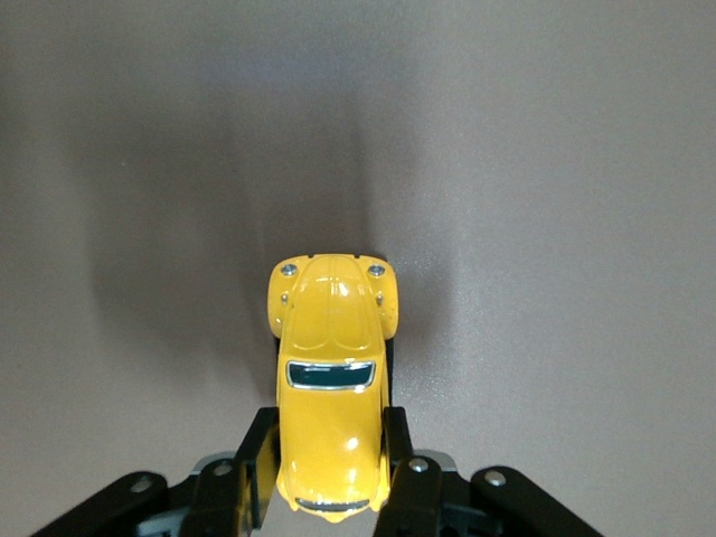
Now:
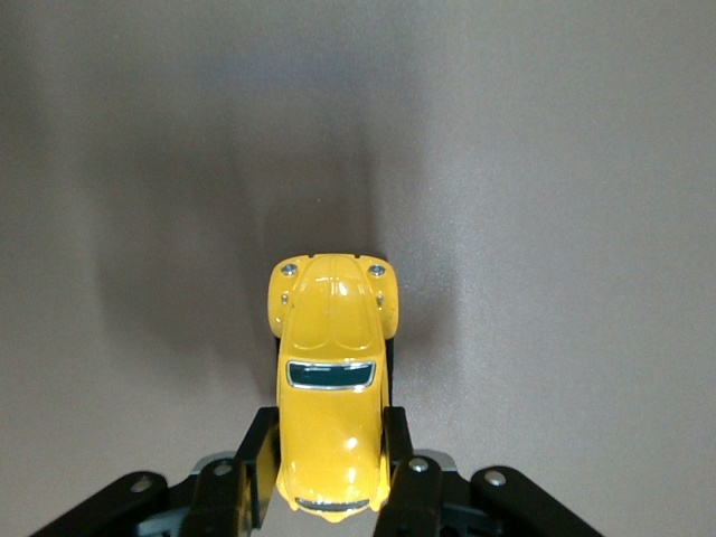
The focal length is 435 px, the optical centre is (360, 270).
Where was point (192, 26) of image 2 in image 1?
[195, 152]
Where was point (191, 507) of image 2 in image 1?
on the gripper
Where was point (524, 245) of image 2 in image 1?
[512, 354]
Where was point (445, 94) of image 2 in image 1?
[438, 216]
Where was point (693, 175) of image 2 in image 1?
[671, 289]
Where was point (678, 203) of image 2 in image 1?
[658, 314]
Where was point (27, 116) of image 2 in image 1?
[35, 236]
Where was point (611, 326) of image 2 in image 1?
[595, 427]
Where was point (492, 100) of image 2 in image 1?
[483, 221]
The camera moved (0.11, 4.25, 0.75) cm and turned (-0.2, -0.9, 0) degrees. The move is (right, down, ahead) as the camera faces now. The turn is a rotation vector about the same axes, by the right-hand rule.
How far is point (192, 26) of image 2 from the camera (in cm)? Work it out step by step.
Same point in image 1: (195, 152)
Lens distortion: small
Without the rotation = (195, 152) rotated by (0.2, 0.9, 0) degrees = (203, 151)
Shift in y = 151 − 26 = 125 px
Pixels from centre = 151 − 270 = -119 px
Depth = (focal length × move down − pixels from centre × move ahead) ÷ shift = (435 × 4.25 − (-119) × 0.75) ÷ 125 = (1848.75 − (-89.25)) ÷ 125 = 1938 ÷ 125 = 15.5 cm
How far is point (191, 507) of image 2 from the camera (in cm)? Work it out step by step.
Same point in image 1: it moves with the camera, so can't triangulate
Depth by eye ≈ 9.3 cm
